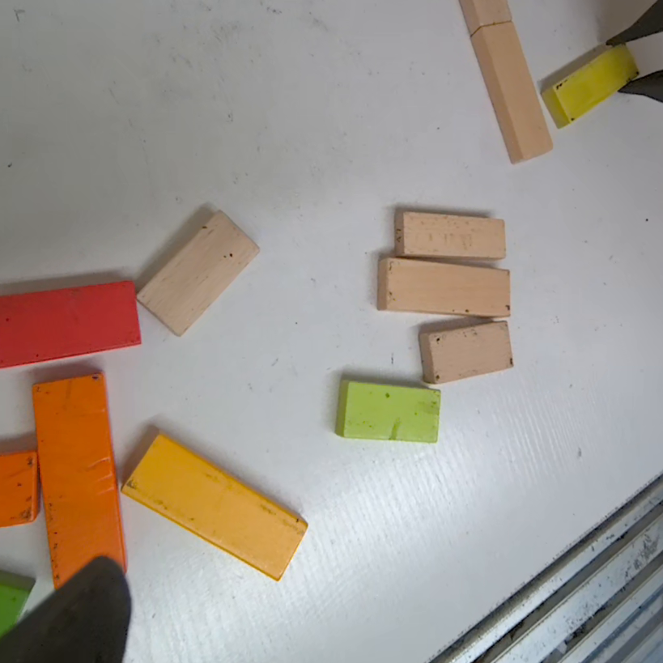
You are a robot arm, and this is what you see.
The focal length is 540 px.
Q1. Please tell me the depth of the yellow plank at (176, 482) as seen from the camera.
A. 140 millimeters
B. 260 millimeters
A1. B

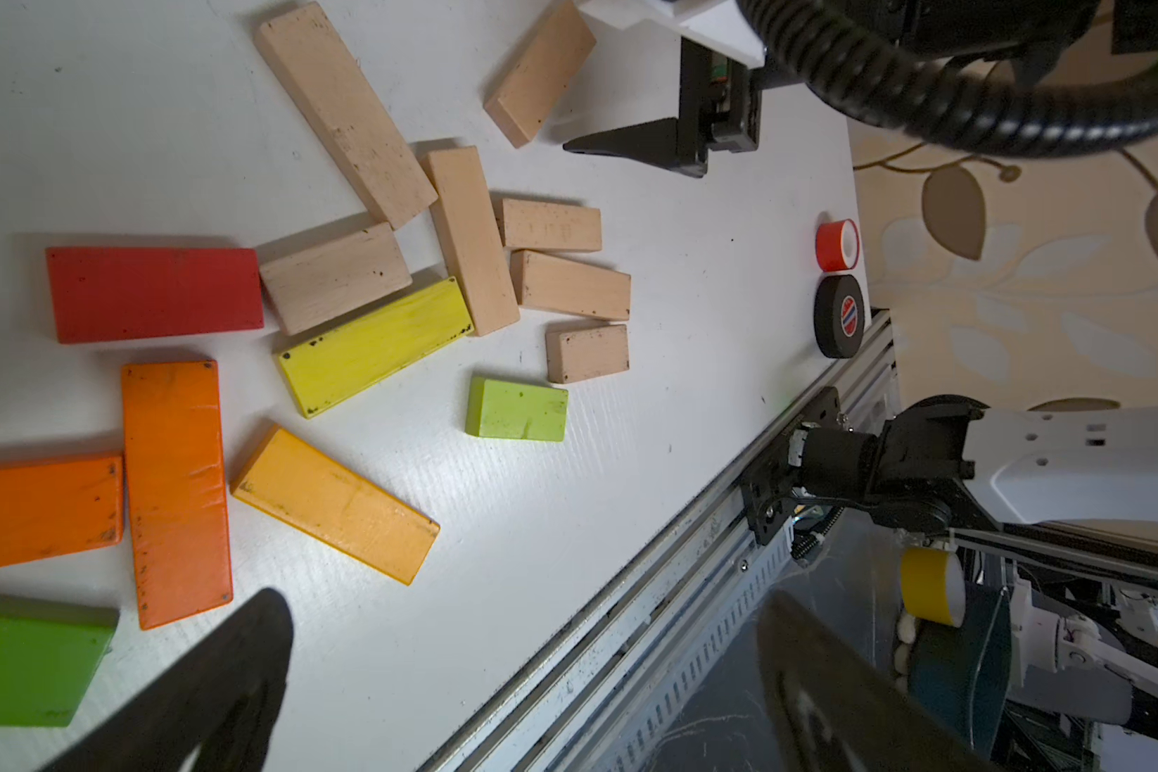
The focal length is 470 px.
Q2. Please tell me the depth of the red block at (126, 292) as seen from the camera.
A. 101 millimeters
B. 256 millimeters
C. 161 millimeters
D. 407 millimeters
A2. C

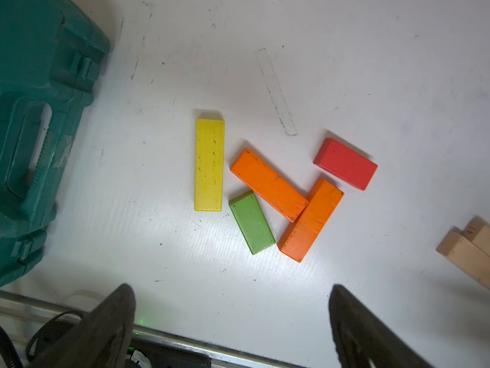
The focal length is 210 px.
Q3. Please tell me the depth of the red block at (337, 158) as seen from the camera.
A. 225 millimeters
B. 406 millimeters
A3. A

